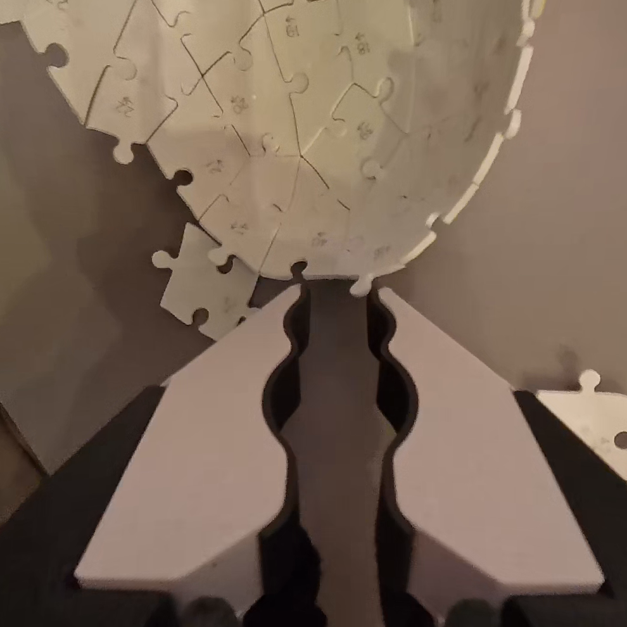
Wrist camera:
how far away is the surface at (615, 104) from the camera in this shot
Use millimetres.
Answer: Roughly 153 millimetres.
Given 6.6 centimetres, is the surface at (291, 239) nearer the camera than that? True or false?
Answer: False.
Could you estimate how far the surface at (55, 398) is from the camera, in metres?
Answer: It's about 0.170 metres away.
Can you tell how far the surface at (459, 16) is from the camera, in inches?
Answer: Its depth is about 4.2 inches.
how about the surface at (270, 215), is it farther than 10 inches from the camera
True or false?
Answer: False.
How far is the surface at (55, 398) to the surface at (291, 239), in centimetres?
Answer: Looks like 9.3 centimetres.
